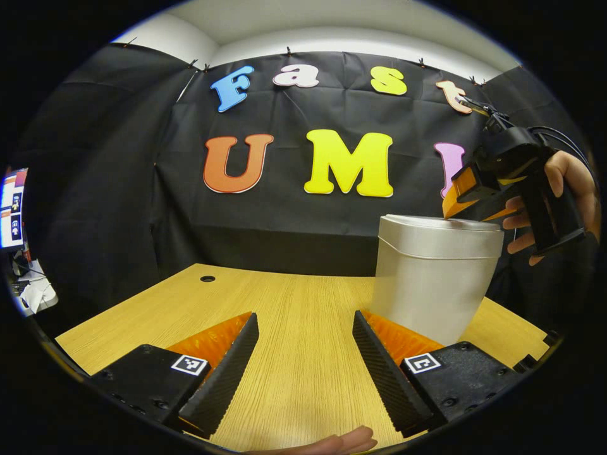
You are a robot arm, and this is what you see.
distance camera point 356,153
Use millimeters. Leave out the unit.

719

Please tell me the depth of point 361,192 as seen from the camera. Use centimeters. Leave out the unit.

72.5

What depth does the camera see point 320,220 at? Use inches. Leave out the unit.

28.7

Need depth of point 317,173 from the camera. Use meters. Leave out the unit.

0.727

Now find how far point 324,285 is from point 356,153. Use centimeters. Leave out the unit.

56.7

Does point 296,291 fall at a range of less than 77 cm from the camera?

yep

